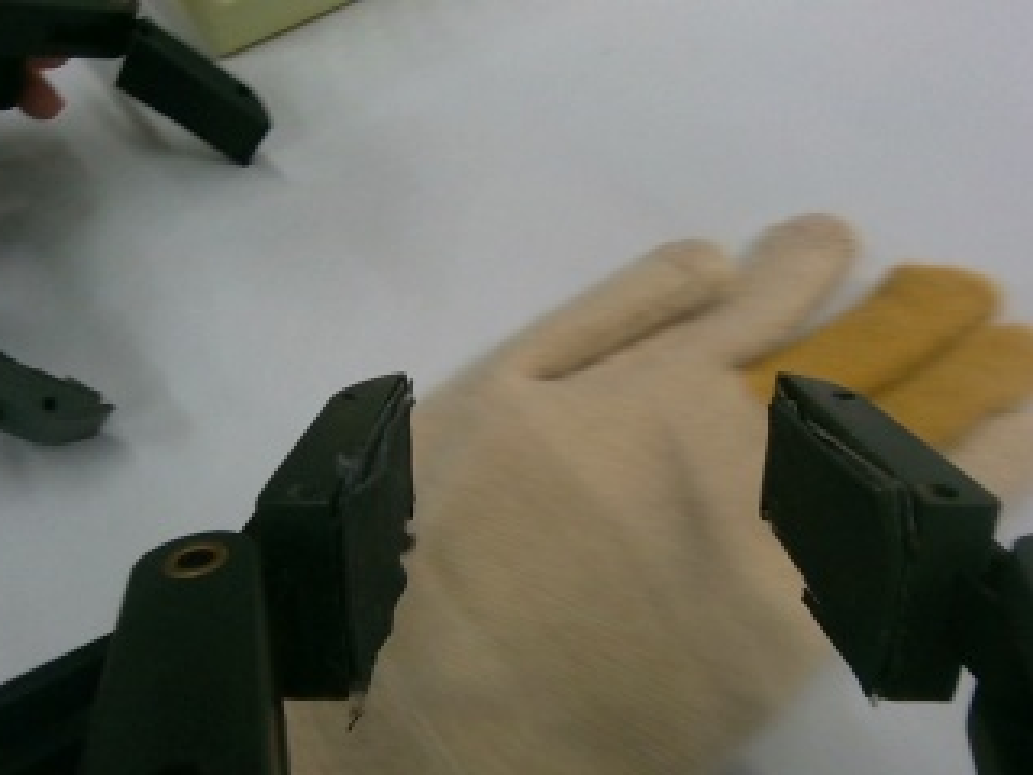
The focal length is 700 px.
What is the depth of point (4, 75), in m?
0.175
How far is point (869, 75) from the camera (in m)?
0.215
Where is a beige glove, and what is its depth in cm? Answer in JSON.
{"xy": [605, 640], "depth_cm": 13.0}
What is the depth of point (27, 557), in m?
0.152
